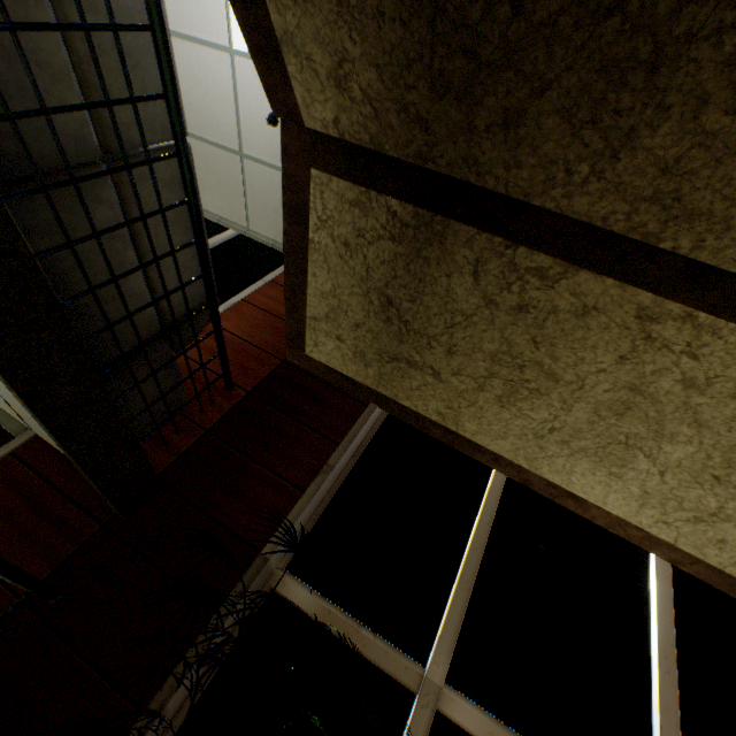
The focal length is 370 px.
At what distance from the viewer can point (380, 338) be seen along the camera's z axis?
2924mm

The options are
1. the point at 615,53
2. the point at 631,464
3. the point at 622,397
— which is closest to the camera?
the point at 615,53

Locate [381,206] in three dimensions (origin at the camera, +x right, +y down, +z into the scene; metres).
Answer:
(0.08, -0.99, 2.25)

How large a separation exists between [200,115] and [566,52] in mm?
4821

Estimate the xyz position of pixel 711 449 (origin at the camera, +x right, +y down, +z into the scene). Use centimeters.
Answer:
(201, 47, 215)

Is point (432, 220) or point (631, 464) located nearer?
point (432, 220)

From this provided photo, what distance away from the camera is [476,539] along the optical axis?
288cm

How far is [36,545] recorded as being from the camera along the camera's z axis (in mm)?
2332

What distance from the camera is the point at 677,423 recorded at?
216 centimetres

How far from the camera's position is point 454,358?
2.68 meters

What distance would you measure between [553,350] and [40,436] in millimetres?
3709

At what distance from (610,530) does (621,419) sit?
122cm

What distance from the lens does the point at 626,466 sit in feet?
8.24

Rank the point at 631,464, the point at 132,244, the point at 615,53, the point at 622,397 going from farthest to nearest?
the point at 631,464 > the point at 622,397 > the point at 132,244 > the point at 615,53

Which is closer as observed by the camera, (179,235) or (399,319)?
(179,235)

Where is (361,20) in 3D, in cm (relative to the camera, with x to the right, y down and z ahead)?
(-2, -136, 143)

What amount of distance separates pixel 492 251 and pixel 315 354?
1900mm

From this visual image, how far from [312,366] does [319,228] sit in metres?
1.42

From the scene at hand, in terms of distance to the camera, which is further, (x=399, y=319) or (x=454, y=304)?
(x=399, y=319)

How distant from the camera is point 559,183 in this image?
1.63m

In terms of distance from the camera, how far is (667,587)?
2.84 metres

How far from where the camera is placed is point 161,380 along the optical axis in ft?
8.77

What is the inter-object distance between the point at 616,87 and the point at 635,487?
96.8 inches
